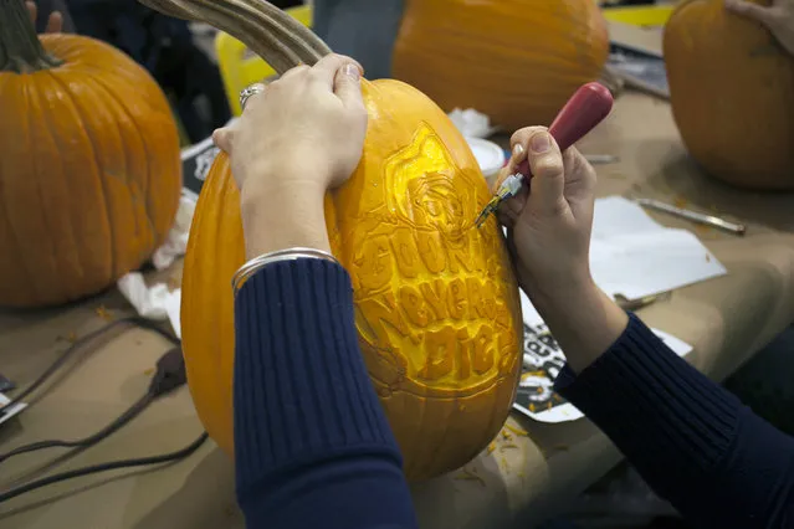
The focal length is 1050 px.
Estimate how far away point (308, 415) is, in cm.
63.0
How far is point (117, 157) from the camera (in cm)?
101.9
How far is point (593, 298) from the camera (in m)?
0.853
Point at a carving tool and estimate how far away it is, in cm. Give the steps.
Location: (562, 134)
Endpoints: (475, 225), (606, 88)
Size in pixels = √((606 − 475)² + (225 − 88)²) = 190 px
Real size ≈ 14.0 cm
Depth = focal length × real size / size in pixels = 1050 × 14.0 / 190 = 77.4 cm
